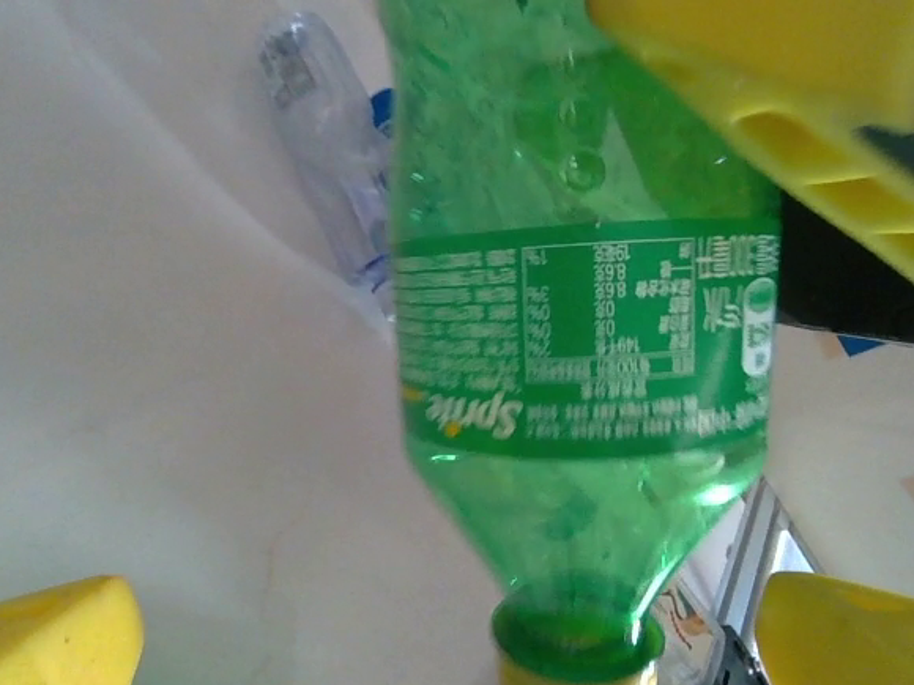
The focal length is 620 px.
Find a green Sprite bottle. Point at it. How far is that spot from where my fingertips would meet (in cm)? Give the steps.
Where the fingertips would meet: pixel (446, 607), depth ≈ 9.4 cm
Green Sprite bottle: pixel (577, 315), depth ≈ 8.0 cm
Forward = object depth − fingertip depth = 8.0 − 9.4 = -1.4 cm
Right of the fingertips ≈ 1.7 cm
Down from the fingertips ≈ -4.3 cm
Total distance = √(forward² + right² + down²) = √((-1.4)² + 1.7² + (-4.3)²) = 4.8 cm
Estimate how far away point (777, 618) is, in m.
0.09
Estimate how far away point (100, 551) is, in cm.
23.2
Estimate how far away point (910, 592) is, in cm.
61.2
